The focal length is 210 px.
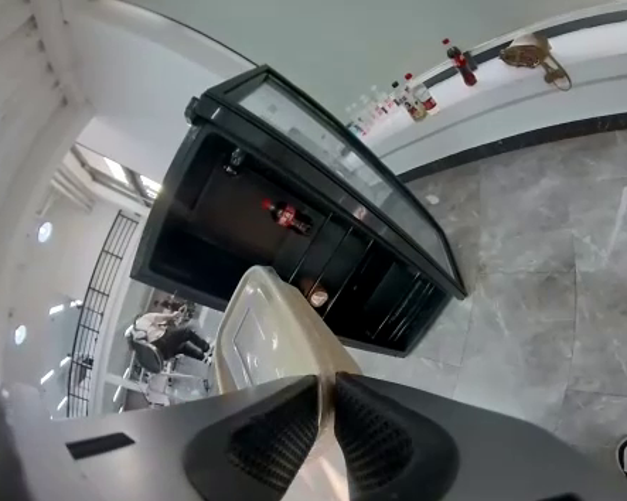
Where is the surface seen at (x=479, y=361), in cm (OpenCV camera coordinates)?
(72.0, 47.5, 70.9)

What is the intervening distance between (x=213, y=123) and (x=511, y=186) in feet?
4.529

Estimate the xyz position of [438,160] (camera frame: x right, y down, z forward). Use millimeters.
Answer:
(846, -634, 1297)

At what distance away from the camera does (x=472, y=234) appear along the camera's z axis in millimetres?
1001

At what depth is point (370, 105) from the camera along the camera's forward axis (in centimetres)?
133.1

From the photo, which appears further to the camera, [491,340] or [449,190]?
[449,190]

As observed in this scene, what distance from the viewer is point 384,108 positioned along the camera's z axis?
1.310 m

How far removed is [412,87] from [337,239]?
37.00 inches

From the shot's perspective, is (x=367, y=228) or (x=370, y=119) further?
(x=370, y=119)

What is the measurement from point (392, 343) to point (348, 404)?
1018 millimetres

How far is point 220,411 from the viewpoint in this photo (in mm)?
61

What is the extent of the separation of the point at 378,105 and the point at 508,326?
59.80 inches

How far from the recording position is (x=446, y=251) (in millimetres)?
1009

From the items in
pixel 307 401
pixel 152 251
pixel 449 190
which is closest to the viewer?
pixel 307 401

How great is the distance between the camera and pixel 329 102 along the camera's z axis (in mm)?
1418

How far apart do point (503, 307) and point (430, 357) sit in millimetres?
419

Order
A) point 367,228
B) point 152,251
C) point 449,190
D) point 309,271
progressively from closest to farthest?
point 152,251
point 367,228
point 309,271
point 449,190

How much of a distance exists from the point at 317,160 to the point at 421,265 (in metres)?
0.502

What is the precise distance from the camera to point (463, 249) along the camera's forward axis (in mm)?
1010

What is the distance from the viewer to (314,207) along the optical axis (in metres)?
0.694

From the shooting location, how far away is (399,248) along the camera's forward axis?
632 mm

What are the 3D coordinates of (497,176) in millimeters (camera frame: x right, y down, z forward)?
(1067, -459, 987)
